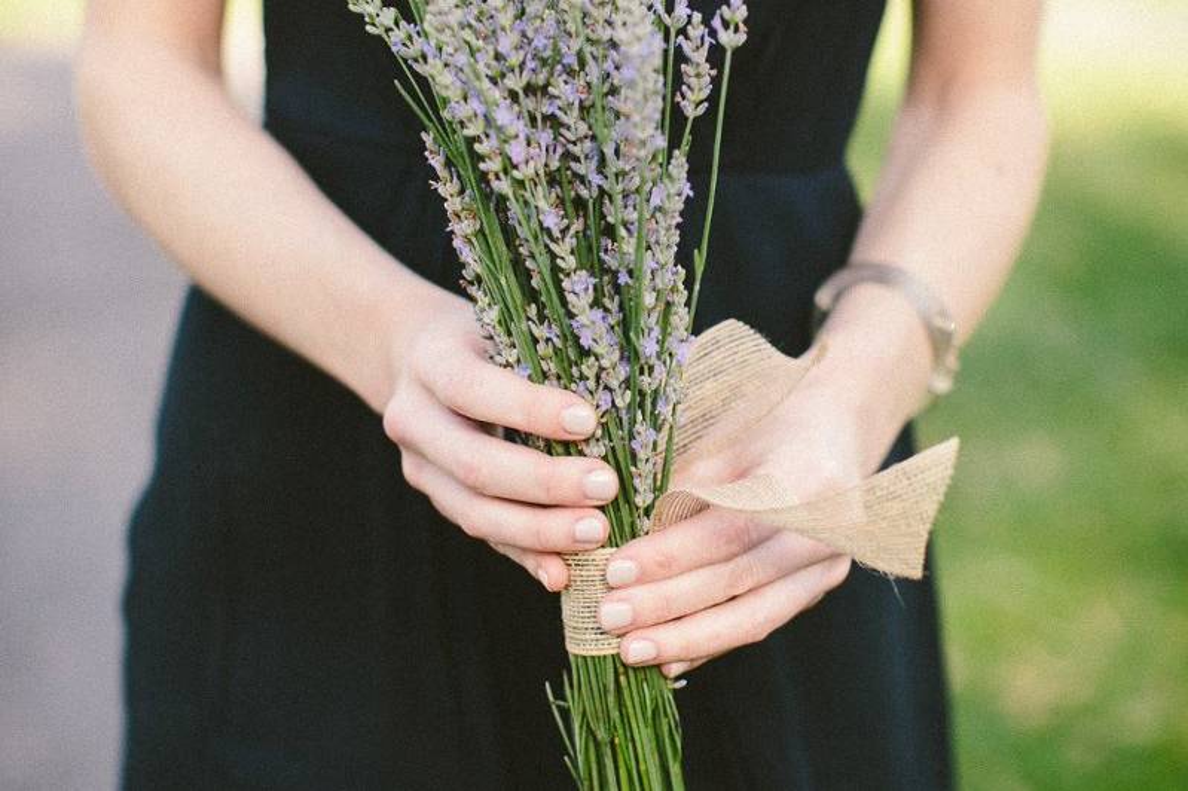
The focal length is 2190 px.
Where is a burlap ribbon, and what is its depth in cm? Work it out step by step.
Pixel: (828, 519)
Opposite edges: (567, 555), (956, 451)
Apparent size = √((956 − 567)² + (555 − 451)²) = 403 px
Actual size ≈ 15.4 cm
Distance = focal length × actual size ÷ apparent size = 2190 × 15.4 ÷ 403 = 83.7 cm
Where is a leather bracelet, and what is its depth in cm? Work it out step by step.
Pixel: (918, 302)
Opposite edges: (839, 269), (956, 351)
Apparent size = √((956 − 839)² + (351 − 269)²) = 143 px
Actual size ≈ 6.7 cm
Distance = focal length × actual size ÷ apparent size = 2190 × 6.7 ÷ 143 = 102.6 cm
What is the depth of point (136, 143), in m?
0.986
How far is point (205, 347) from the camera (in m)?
1.071
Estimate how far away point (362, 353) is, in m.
0.927
